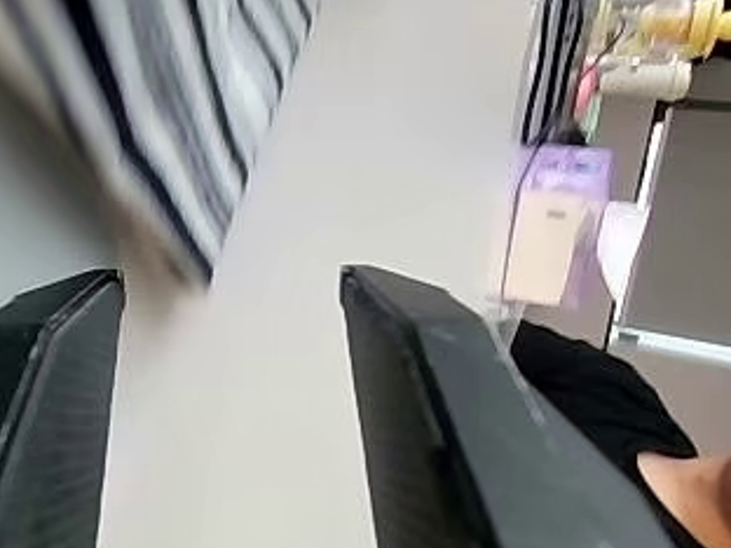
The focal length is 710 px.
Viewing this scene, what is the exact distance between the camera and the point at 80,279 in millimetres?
83

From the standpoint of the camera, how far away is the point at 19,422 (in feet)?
0.196

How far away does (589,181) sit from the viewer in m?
0.618

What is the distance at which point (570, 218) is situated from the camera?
608 millimetres

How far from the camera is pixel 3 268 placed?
86 mm

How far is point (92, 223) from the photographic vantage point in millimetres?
101

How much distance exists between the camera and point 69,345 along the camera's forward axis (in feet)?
0.237

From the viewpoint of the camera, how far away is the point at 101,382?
0.275ft
